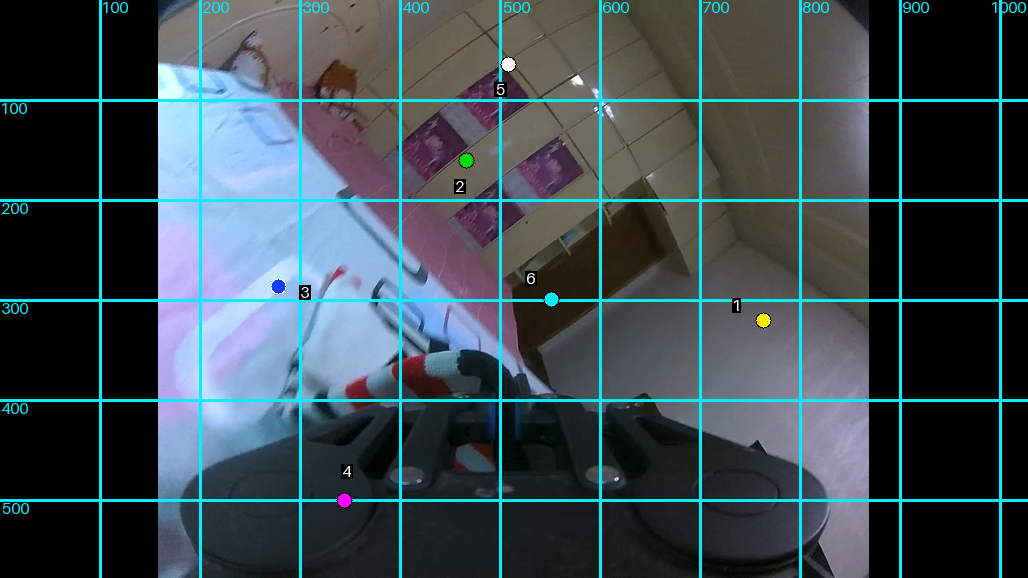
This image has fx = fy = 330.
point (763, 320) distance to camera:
2.28 metres.
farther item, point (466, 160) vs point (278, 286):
Point (466, 160).
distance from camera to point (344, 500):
0.05 metres.
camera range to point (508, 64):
2.07 metres.
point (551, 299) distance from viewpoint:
3.63 metres.
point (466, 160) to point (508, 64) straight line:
0.86 metres.
